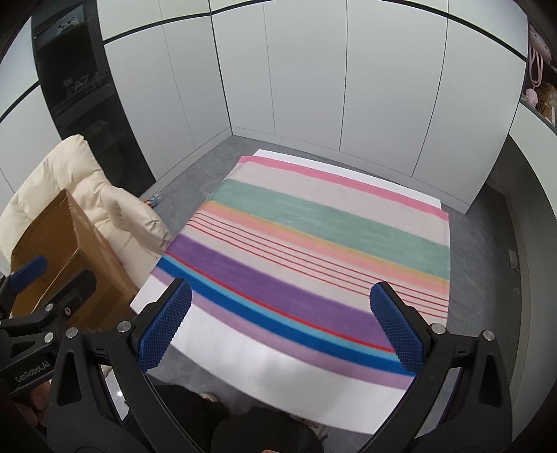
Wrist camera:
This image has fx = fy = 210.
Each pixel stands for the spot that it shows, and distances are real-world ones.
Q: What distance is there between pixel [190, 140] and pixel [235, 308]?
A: 1325 mm
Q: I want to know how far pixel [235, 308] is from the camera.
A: 329 mm
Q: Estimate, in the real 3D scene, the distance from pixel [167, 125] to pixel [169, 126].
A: 10 mm
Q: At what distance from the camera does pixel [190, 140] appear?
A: 1322 mm
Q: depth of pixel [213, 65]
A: 1150 mm
